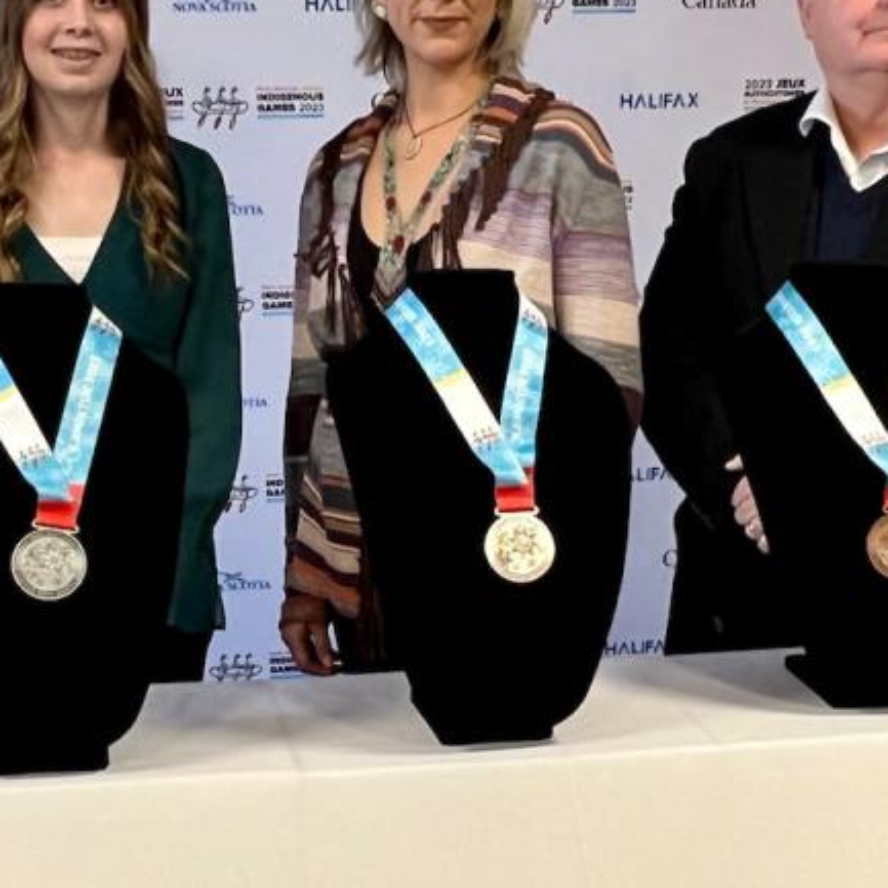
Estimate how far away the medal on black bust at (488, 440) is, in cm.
121.7
